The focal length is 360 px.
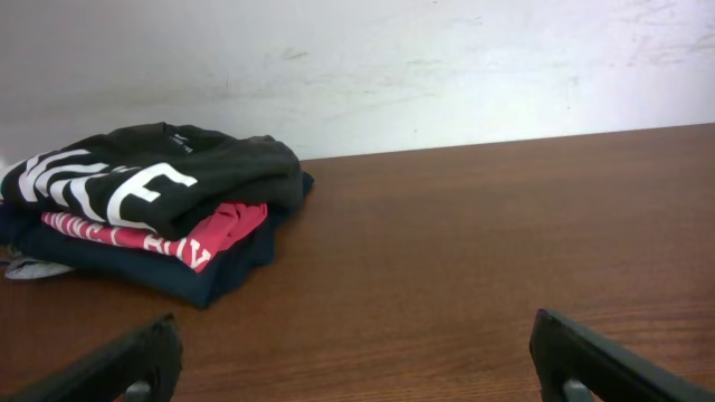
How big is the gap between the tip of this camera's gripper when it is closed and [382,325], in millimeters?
227

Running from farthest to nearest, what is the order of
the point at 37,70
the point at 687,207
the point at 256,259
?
the point at 37,70 → the point at 687,207 → the point at 256,259

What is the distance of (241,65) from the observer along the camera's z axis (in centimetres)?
54.3

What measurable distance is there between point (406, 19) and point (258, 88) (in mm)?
245

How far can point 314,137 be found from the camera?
23.84 inches

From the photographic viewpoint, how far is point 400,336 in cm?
29.8

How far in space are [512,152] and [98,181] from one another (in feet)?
1.839

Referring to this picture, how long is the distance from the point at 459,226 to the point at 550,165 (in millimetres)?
224

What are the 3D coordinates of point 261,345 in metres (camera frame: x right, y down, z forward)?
(-0.080, 0.119, 0.298)

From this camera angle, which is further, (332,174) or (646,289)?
(332,174)

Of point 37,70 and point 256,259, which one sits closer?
point 256,259

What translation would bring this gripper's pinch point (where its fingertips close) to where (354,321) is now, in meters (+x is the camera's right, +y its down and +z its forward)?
(-0.003, 0.070, 0.219)

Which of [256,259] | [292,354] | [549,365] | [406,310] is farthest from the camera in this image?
[256,259]

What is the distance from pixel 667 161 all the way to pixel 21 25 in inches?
37.32

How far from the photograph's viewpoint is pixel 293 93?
568 mm

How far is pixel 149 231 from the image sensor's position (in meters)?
0.322

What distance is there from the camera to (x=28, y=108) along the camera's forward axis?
0.557 metres

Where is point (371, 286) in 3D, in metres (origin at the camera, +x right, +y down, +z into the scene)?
(0.012, 0.081, 0.350)

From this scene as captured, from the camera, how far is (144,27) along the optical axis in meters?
0.512

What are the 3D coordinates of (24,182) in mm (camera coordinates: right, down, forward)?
(-324, -19, 347)

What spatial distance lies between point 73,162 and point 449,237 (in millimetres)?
400

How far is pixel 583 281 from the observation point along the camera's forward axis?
336mm

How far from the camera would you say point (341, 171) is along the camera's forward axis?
57.5cm

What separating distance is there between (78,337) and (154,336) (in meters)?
0.320

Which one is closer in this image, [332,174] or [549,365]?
[549,365]

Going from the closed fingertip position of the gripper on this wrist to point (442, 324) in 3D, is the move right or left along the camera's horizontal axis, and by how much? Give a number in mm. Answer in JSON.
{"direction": "right", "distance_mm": 72}

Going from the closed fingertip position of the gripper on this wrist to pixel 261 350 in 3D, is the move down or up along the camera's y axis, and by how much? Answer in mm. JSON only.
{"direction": "down", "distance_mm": 87}
